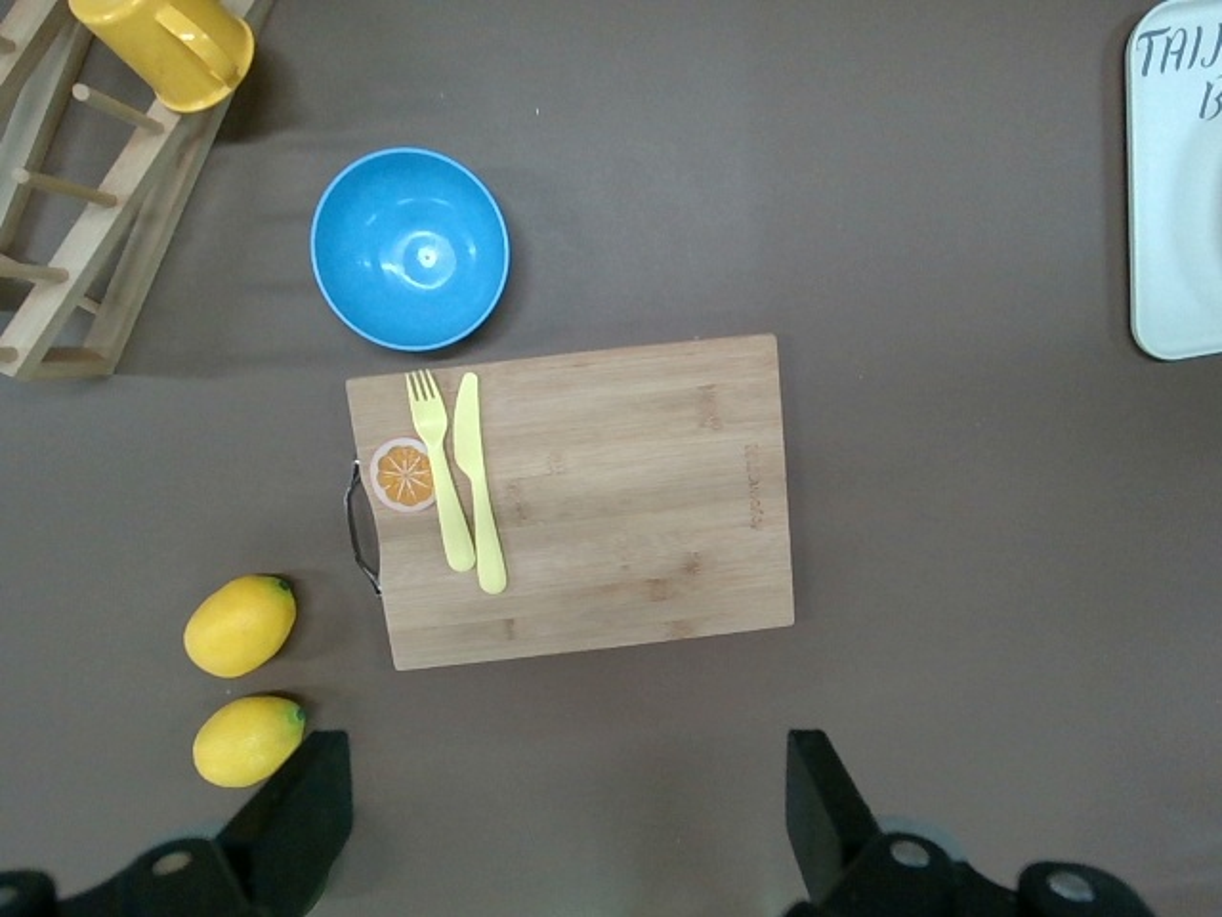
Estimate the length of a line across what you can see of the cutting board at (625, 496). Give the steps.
Physical size ≈ 32.1 cm
Opposite edges: (375, 523), (785, 480)
Apparent size = √((785 − 375)² + (523 − 480)²) = 412 px
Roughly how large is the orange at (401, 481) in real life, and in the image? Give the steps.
Physical size ≈ 5.6 cm
Opposite edges: (398, 438), (404, 510)
Apparent size = √((404 − 398)² + (510 − 438)²) = 72 px
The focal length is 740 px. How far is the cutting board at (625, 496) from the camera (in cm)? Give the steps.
Distance = focal length × physical size ÷ apparent size = 740 × 32.1 ÷ 412 = 57.7 cm
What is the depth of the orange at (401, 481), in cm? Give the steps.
Distance = focal length × physical size ÷ apparent size = 740 × 5.6 ÷ 72 = 57.6 cm
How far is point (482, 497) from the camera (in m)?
0.569
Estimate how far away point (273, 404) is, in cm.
56.4
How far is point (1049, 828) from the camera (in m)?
0.663
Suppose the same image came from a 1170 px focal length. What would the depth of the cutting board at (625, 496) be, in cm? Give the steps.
Distance = focal length × physical size ÷ apparent size = 1170 × 32.1 ÷ 412 = 91.2 cm
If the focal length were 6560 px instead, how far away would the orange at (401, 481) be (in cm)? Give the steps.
Distance = focal length × physical size ÷ apparent size = 6560 × 5.6 ÷ 72 = 510.2 cm
